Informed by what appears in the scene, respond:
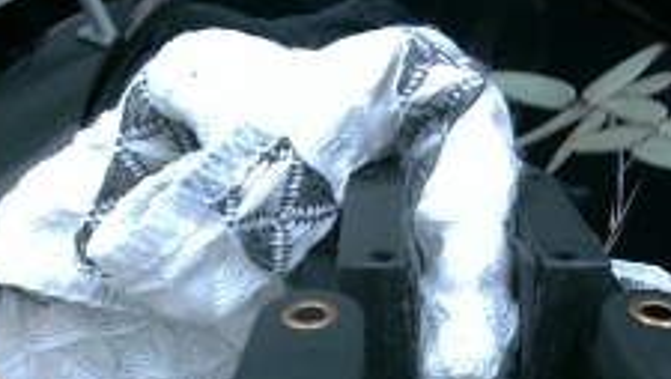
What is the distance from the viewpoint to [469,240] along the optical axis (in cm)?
8.9

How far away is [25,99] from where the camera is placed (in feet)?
6.55

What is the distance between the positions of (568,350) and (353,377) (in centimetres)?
3.2

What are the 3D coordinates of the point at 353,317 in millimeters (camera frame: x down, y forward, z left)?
(14, 70, -2)

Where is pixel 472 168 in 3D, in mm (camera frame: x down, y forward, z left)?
(-3, 94, -20)

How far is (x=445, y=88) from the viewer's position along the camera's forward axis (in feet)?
0.32

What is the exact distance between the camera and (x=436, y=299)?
0.281ft

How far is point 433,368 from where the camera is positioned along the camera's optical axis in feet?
0.27

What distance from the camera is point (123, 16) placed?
7.284ft

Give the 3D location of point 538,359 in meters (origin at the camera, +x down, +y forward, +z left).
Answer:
(0.022, 0.079, -0.026)

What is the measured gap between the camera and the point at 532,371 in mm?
79

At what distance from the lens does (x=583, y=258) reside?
78 mm

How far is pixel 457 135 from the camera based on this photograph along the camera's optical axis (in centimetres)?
9.6
